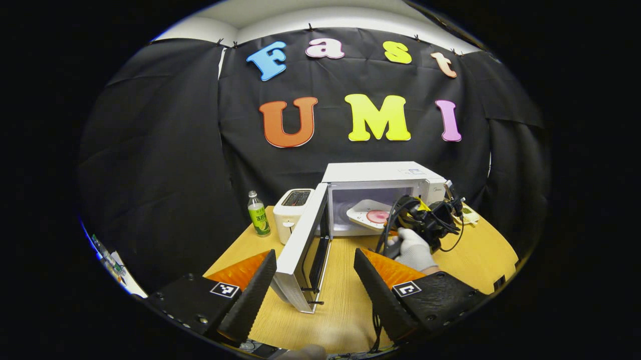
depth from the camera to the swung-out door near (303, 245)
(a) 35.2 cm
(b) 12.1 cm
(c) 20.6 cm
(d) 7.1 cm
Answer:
(c) 20.6 cm
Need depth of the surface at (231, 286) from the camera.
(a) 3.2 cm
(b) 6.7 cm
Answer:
(b) 6.7 cm
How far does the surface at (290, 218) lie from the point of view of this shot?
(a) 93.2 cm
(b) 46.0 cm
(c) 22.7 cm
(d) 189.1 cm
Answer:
(b) 46.0 cm
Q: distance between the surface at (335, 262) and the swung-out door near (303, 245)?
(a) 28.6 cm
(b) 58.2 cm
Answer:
(a) 28.6 cm
